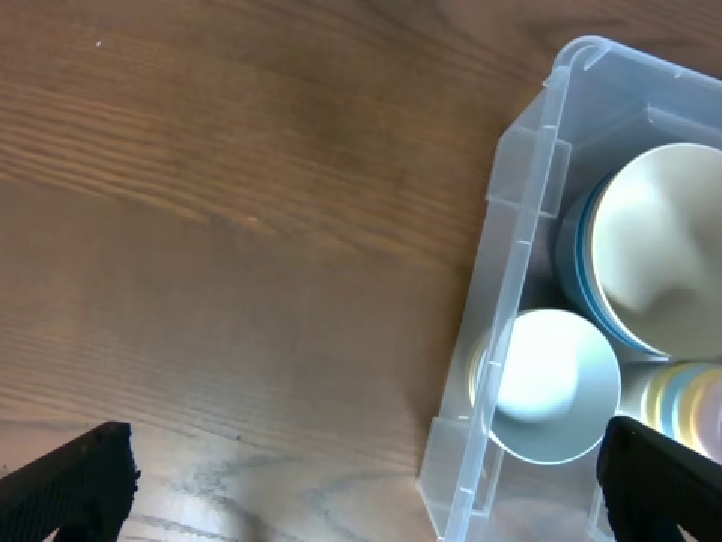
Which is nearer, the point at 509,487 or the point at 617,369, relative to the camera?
the point at 617,369

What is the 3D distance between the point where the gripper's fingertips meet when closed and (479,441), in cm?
23.8

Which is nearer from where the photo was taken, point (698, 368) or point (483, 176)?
point (698, 368)

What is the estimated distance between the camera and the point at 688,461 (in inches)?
2.87

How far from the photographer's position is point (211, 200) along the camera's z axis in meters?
0.420

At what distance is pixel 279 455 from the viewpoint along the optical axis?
1.370 feet

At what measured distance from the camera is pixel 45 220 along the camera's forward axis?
1.293 feet

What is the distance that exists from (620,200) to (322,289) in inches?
10.16

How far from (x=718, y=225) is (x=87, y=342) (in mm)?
531

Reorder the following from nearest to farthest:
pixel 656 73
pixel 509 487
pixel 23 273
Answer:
pixel 656 73
pixel 23 273
pixel 509 487

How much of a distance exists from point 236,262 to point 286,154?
0.106 m

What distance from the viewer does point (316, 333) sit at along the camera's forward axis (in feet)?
1.410

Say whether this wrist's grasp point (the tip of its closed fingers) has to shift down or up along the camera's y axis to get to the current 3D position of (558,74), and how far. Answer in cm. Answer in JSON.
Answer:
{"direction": "up", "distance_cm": 17.3}

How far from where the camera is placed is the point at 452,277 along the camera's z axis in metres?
0.456

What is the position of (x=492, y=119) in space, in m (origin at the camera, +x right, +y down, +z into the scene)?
(0.127, -0.146, 0.474)

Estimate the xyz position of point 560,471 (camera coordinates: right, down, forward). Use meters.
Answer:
(0.188, 0.190, 0.460)

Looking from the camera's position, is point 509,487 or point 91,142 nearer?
point 91,142

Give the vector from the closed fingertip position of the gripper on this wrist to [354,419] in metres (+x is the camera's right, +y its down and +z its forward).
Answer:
(-0.004, 0.097, 0.336)

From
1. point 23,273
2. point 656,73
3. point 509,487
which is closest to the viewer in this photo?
point 656,73

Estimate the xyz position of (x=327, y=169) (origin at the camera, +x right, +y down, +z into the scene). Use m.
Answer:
(-0.031, -0.091, 0.440)

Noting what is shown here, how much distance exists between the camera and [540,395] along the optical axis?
16.99 inches

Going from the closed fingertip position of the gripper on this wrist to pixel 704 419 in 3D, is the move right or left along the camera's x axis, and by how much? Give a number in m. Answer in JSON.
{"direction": "right", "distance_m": 0.225}

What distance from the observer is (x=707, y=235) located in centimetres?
41.4

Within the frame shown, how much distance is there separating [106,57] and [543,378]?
469mm

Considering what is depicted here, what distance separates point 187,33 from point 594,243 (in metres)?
0.383

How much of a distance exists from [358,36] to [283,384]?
32.4cm

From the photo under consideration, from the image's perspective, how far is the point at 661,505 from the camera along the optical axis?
78 mm
